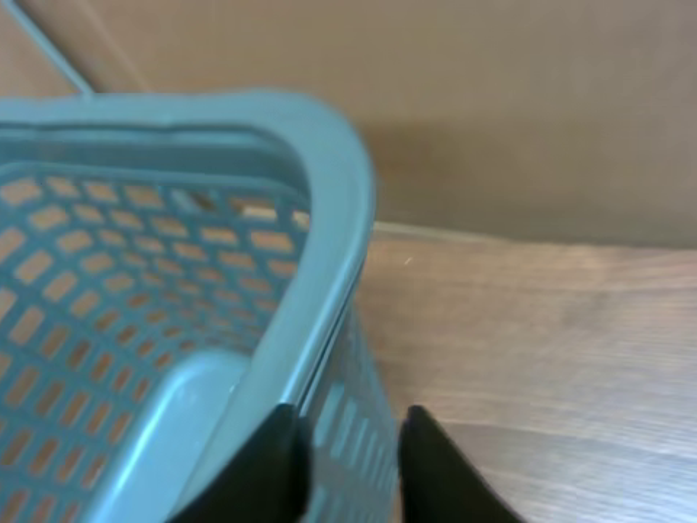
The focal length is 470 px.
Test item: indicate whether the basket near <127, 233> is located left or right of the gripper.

left

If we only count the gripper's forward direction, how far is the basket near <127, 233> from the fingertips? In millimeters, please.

203 mm

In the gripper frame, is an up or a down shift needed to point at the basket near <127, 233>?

down

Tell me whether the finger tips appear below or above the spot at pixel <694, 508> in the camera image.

above

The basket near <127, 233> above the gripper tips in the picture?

yes

